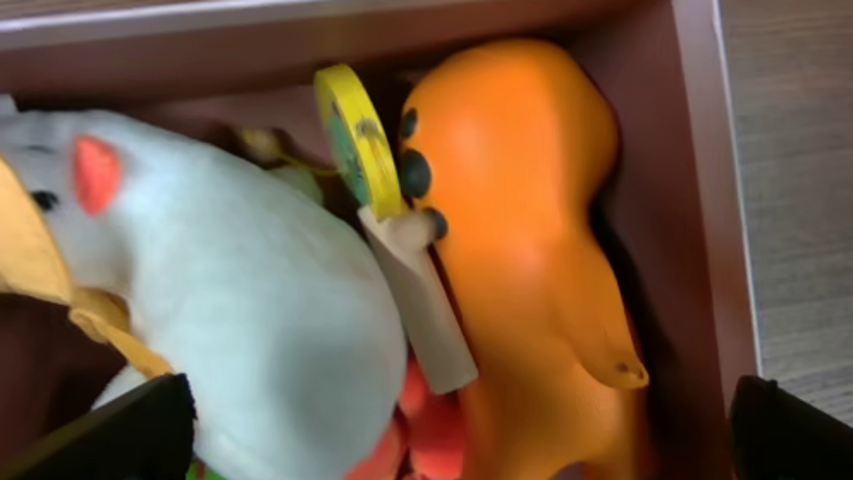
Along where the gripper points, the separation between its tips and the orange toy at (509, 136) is 7.2 centimetres.
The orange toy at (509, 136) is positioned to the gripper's right.
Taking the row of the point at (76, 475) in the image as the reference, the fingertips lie above it.
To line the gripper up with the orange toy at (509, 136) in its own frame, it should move 1.3 centimetres right and 2.3 centimetres up.
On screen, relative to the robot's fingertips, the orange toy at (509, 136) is higher.
